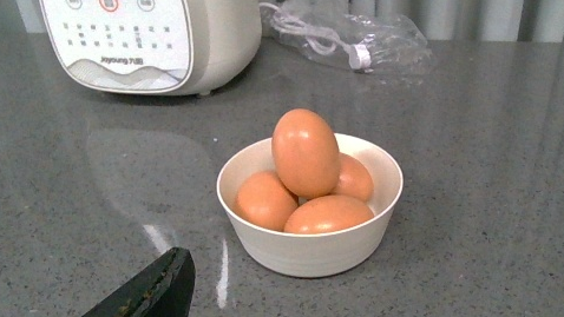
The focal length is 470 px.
To grasp the topmost egg at pixel (303, 144), the gripper must open about 4 cm.
The camera sees the topmost egg at pixel (303, 144) at a depth of 29 cm.
